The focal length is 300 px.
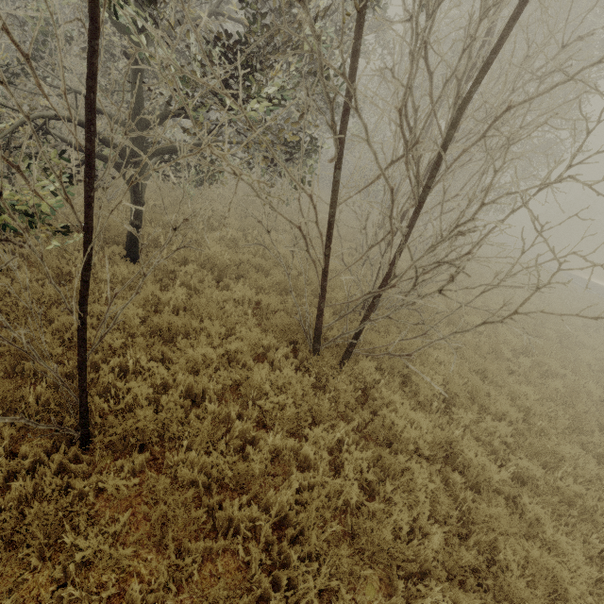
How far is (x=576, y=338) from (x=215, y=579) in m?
14.7

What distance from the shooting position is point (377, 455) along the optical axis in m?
4.47

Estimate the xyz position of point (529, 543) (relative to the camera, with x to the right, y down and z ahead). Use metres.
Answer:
(2.85, 3.01, 3.77)

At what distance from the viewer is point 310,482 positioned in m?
4.01

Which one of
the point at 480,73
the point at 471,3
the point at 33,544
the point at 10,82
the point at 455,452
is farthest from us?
the point at 471,3

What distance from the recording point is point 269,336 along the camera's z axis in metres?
6.34

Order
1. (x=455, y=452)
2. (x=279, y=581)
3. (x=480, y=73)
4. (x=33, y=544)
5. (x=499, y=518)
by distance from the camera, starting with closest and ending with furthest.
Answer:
(x=33, y=544) → (x=279, y=581) → (x=480, y=73) → (x=499, y=518) → (x=455, y=452)

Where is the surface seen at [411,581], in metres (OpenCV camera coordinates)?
(1.29, 3.29, 3.55)

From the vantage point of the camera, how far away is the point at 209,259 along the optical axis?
781cm

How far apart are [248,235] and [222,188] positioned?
6063 mm

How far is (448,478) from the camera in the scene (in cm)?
474

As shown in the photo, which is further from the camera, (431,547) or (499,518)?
(499,518)

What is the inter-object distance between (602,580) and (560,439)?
230cm

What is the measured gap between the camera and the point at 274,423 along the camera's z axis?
4.64 metres

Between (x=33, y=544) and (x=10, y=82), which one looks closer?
(x=33, y=544)

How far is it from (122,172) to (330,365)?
14.8ft

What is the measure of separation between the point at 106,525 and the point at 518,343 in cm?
1060

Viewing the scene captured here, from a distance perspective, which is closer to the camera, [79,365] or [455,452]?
[79,365]

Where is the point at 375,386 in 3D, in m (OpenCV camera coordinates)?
(1.45, 1.67, 5.98)

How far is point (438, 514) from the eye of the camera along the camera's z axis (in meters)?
4.20

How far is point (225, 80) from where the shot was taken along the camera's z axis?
4.49 m
